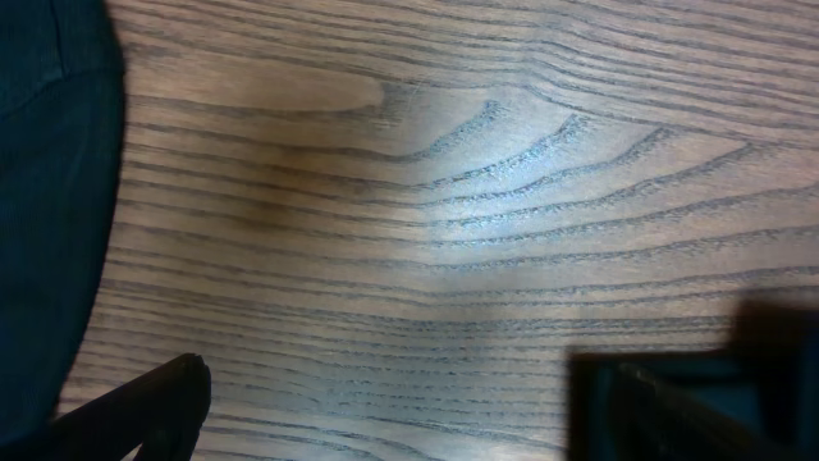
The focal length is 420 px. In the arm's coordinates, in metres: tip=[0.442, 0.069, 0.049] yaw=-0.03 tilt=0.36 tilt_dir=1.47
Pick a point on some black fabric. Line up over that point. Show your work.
Black fabric: pixel (60, 59)
Spot straight below the gripper: (403, 310)
Gap right in the image ≈ -0.110 m
Gap up in the image ≈ 0.083 m
Image right, in the arm's axes = (cos(yaw), sin(yaw)) = (cos(-0.03), sin(-0.03)) = (1.000, -0.030)
Image up, in the arm's axes = (-sin(yaw), cos(yaw)) = (0.030, 1.000)
Move = gap right · image right + gap up · image up = -0.110 · (1.000, -0.030) + 0.083 · (0.030, 1.000) = (-0.108, 0.086) m
Target = tip + move = (0.442, 0.069) + (-0.108, 0.086) = (0.334, 0.155) m
Length of the move = √((-0.108)² + 0.086²) = 0.138 m
Lined up before moving (within 0.02 m)? 0.138 ≥ 0.02, so no
